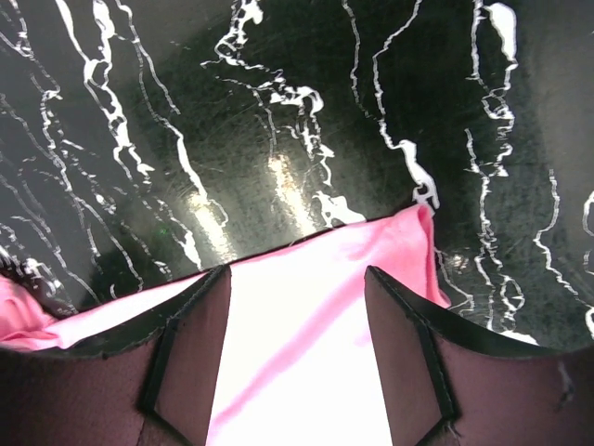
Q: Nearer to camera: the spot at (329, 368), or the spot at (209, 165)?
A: The spot at (209, 165)
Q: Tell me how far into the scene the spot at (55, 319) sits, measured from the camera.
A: Roughly 15.2 inches
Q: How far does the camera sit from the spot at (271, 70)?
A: Roughly 8.2 inches
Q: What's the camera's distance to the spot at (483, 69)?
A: Roughly 7.0 inches
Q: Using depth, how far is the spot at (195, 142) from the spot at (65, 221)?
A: Roughly 6.3 inches
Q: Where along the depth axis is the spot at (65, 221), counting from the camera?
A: Roughly 12.3 inches
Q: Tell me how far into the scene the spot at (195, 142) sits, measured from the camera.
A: Roughly 9.5 inches
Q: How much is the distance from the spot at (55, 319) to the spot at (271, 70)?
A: Roughly 14.1 inches
